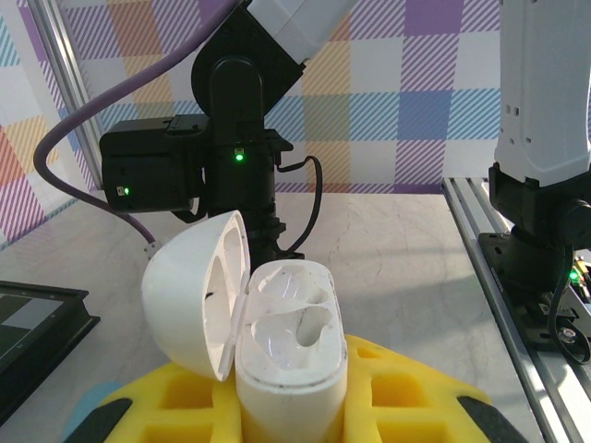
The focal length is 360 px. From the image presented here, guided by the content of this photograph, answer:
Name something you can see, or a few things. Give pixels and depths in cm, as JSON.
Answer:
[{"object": "white charging case", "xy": [291, 369], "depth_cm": 6.1}]

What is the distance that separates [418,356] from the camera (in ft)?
1.121

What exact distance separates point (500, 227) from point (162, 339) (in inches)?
22.49

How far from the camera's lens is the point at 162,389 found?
0.064 metres

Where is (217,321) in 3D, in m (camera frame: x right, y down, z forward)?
(-0.014, 0.019, 0.068)

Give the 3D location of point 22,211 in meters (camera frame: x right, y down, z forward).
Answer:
(-0.481, -0.020, 0.645)

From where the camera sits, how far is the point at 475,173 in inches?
26.74

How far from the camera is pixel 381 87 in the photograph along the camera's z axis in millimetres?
639

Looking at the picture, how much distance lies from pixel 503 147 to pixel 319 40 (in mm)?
221

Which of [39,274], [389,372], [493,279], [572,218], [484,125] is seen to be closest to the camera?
[389,372]

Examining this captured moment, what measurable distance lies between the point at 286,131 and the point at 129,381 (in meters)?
0.516

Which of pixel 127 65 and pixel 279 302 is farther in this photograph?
pixel 127 65

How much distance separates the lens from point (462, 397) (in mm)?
60

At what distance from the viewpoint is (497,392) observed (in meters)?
0.304

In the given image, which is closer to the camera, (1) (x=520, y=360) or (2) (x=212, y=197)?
(2) (x=212, y=197)

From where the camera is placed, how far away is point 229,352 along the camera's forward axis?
0.217ft

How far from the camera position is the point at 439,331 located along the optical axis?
0.366 metres

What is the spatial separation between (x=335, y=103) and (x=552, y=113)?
418 mm
